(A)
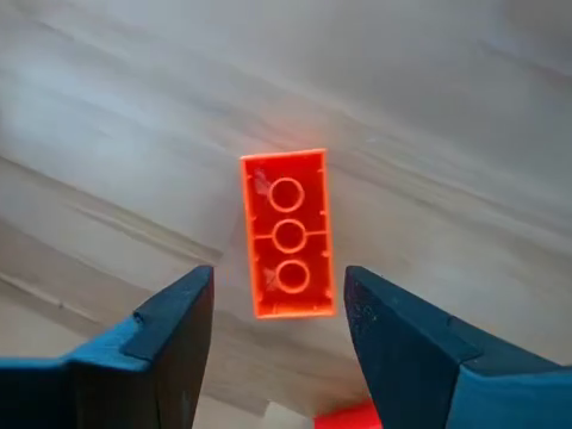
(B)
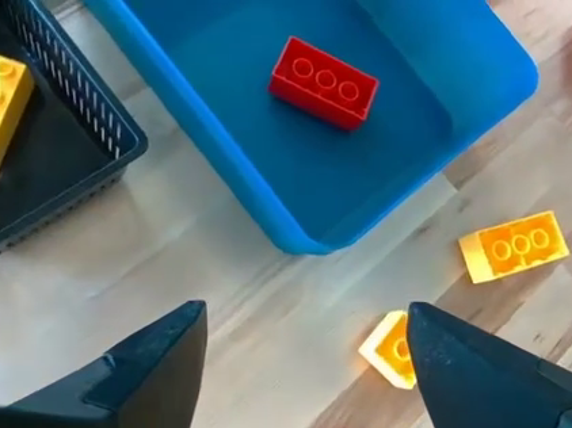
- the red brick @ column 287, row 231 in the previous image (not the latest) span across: 3.3 centimeters
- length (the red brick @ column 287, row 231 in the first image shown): 6.5 centimeters
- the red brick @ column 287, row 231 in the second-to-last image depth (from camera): 15.4 centimeters
